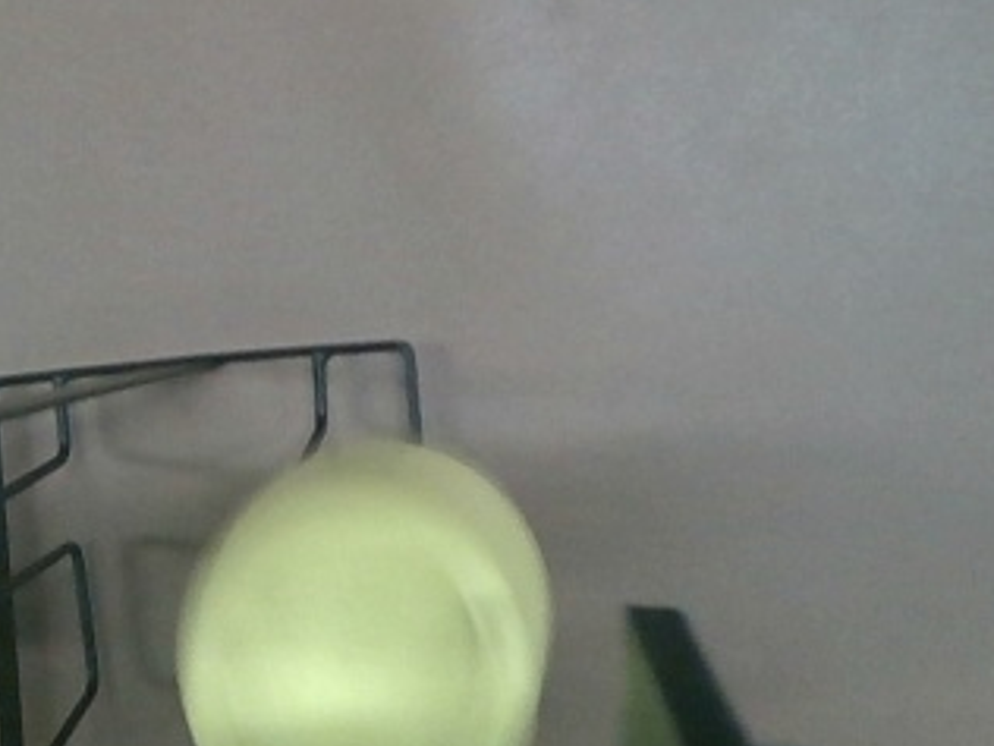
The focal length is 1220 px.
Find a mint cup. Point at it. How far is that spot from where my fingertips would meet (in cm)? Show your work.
Where the fingertips would meet: at (302, 640), depth ≈ 16.4 cm
Mint cup: at (363, 624), depth ≈ 20.4 cm
Forward = object depth - fingertip depth = 20.4 - 16.4 = 4.0 cm
Right of the fingertips ≈ 0.8 cm
Down from the fingertips ≈ 1.2 cm
Straight-line distance = sqrt(forward^2 + right^2 + down^2) = sqrt(4.0^2 + 0.8^2 + 1.2^2) = 4.3 cm
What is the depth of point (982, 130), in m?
0.343
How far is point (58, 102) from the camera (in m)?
0.378
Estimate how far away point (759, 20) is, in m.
0.353
